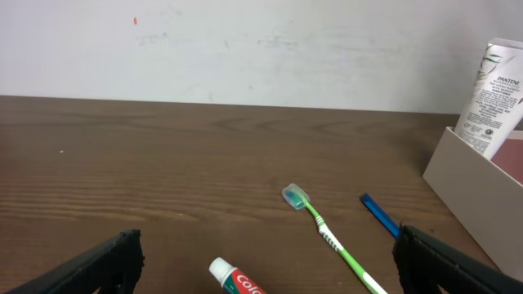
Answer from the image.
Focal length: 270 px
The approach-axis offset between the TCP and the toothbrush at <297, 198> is 0.211 metres.
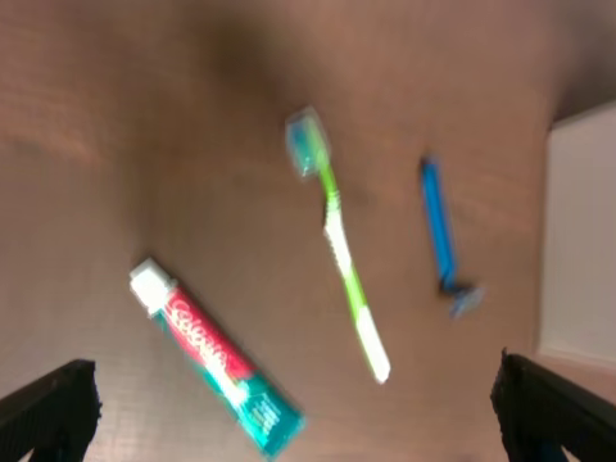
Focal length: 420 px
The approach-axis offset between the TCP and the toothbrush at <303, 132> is 0.225 metres.
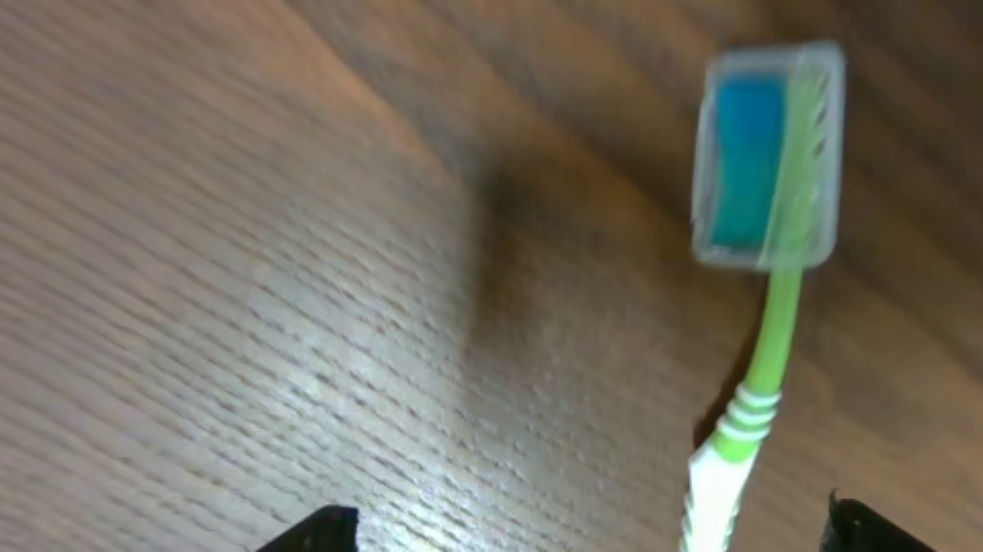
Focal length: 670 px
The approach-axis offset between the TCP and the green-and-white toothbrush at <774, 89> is 0.046 metres.
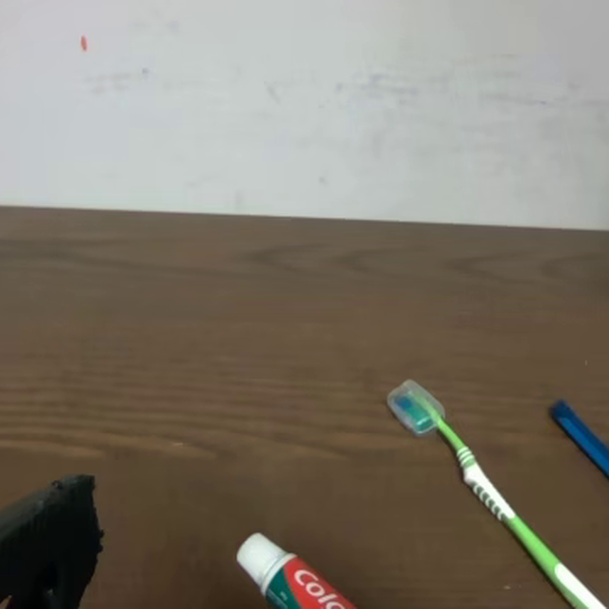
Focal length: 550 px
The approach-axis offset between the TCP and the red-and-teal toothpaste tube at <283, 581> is 0.087 metres.
